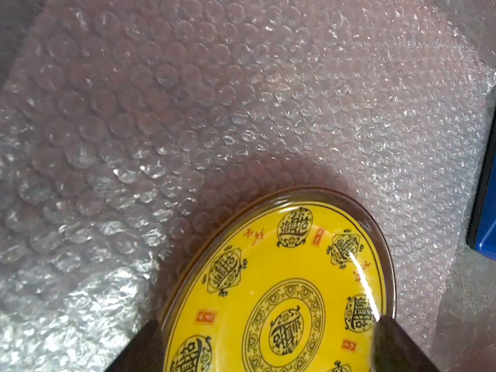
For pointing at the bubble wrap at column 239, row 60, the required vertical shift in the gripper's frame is up.
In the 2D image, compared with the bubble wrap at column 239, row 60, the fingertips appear lower.
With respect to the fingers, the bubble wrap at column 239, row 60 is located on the left.
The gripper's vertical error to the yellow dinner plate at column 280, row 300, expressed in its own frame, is 58 mm down.
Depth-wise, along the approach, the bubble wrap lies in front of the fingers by 99 mm.
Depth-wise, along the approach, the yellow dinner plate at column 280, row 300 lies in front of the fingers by 59 mm.
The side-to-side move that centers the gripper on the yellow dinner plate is 5 mm right.
